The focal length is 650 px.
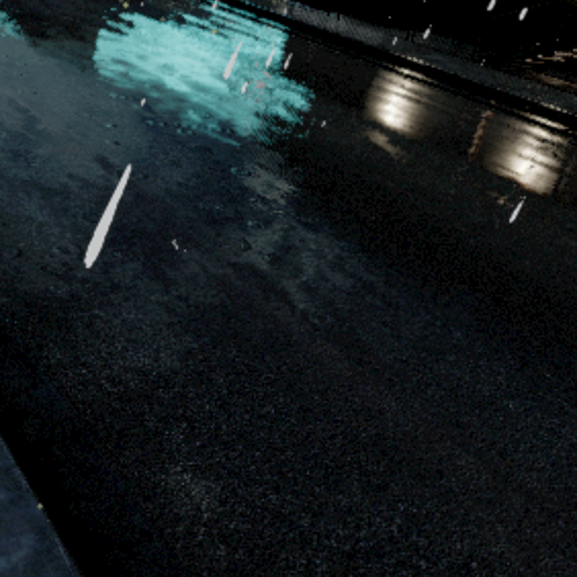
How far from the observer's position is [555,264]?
5.94m

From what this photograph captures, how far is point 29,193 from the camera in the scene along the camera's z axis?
5025 millimetres

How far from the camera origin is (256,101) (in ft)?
30.7

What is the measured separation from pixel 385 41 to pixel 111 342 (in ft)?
49.7

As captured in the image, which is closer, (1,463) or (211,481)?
(1,463)

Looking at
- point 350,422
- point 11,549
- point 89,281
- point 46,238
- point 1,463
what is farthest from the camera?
point 46,238

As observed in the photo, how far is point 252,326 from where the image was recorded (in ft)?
13.0

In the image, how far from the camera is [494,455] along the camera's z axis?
3320 mm

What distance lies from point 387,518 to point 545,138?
985 cm

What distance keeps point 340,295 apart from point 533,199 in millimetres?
4126

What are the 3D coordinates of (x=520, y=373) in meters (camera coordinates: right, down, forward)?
(1.44, 0.54, 4.11)

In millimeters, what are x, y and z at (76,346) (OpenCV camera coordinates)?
(-1121, 315, 3413)

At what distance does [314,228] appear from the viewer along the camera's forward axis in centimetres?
556

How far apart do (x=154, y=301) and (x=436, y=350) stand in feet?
5.87

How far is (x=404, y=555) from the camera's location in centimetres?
262

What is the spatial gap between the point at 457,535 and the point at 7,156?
475cm

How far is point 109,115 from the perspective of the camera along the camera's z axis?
729 centimetres

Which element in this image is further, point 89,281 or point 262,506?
point 89,281

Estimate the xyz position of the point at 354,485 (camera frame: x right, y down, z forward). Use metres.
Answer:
(0.30, 0.90, 2.92)

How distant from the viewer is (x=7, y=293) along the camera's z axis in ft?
12.2

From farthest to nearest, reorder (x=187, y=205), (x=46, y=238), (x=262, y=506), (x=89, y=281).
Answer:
1. (x=187, y=205)
2. (x=46, y=238)
3. (x=89, y=281)
4. (x=262, y=506)

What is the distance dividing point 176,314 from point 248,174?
285 centimetres
